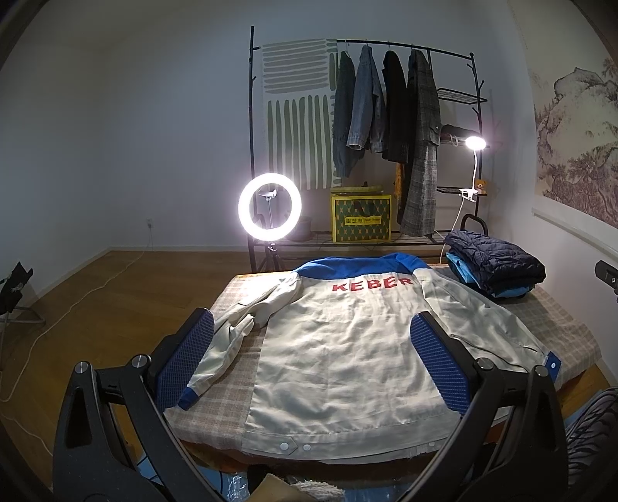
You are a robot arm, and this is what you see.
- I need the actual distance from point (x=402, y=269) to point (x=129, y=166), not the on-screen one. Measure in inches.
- 90.6 in
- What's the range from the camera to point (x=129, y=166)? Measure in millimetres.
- 1630 mm
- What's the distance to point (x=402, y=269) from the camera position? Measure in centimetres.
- 79.9 cm
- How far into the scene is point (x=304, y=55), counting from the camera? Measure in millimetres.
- 1032 mm
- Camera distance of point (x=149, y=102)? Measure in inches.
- 56.5 in
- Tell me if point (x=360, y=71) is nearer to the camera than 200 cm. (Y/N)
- Y
